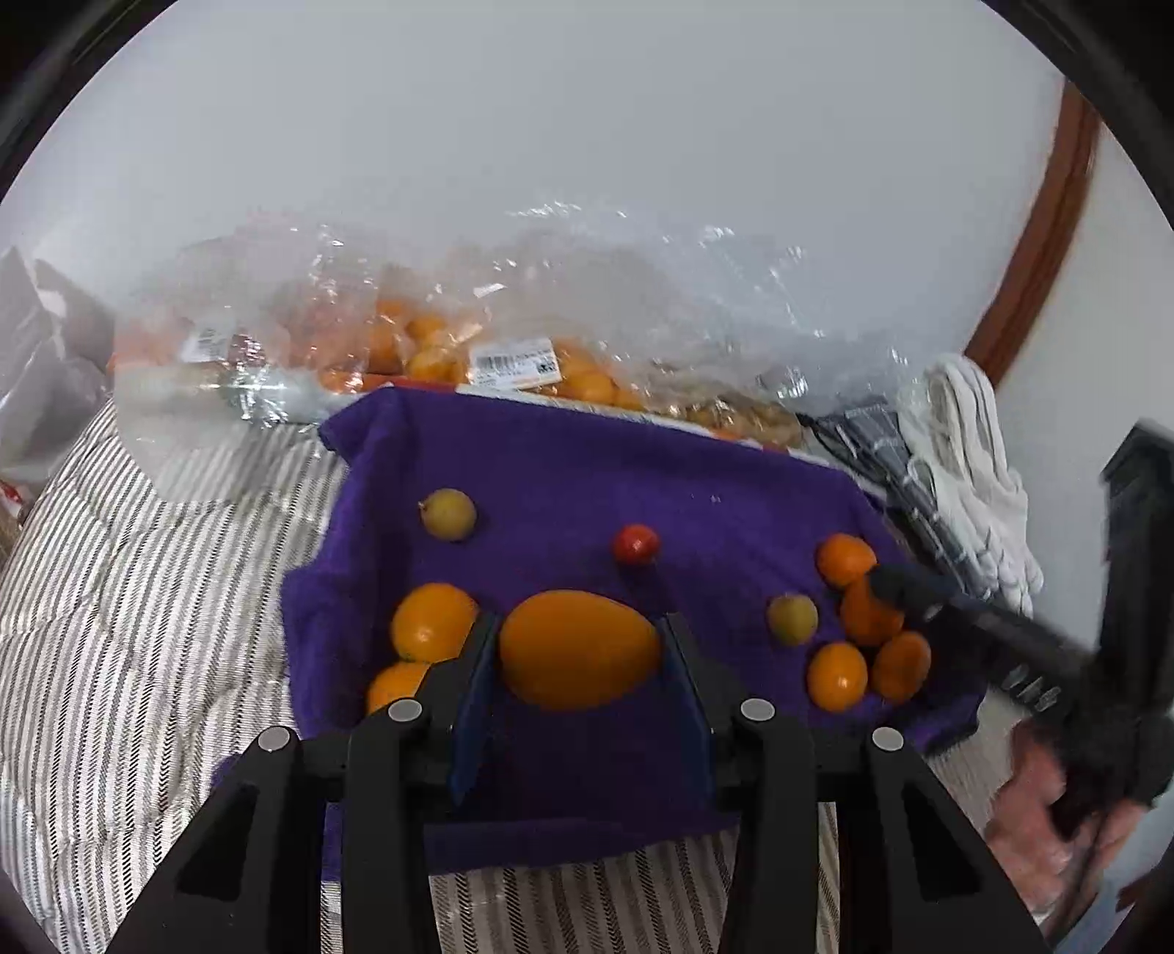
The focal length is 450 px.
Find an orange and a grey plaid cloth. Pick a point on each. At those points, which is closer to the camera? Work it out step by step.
Orange: pixel (569, 647), depth ≈ 10.2 cm
Grey plaid cloth: pixel (870, 439), depth ≈ 35.1 cm
Comparison: 10.2 < 35.1
Closer to the camera: orange
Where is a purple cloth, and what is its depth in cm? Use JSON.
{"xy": [569, 787], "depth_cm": 13.3}
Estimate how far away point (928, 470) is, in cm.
31.0
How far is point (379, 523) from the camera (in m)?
0.164
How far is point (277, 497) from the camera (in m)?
0.186
